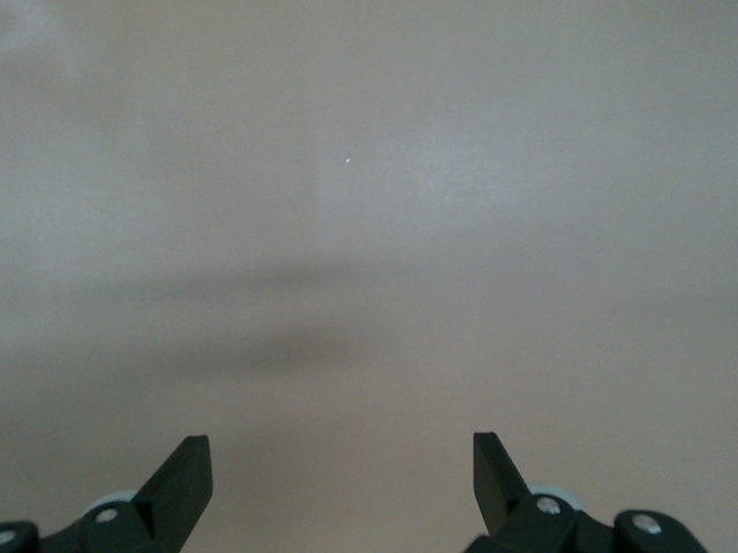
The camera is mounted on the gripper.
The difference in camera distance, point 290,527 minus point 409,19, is three inches.
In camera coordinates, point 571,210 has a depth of twenty-one inches.
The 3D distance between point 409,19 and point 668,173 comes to fourteen inches.
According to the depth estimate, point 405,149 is twenty-one inches from the camera.
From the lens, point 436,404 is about twenty-three inches away.
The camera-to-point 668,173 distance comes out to twenty-one inches.
